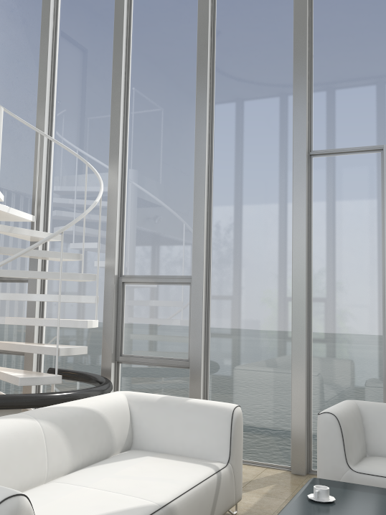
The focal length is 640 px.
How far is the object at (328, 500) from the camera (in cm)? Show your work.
Edges: (307, 497), (335, 500)
Physical span ≈ 14.0 cm
Span in pixels = √((335 - 307)² + (500 - 497)²) = 28 px
Depth = focal length × physical span / span in pixels = 640 × 14.0 / 28 = 320.0 cm
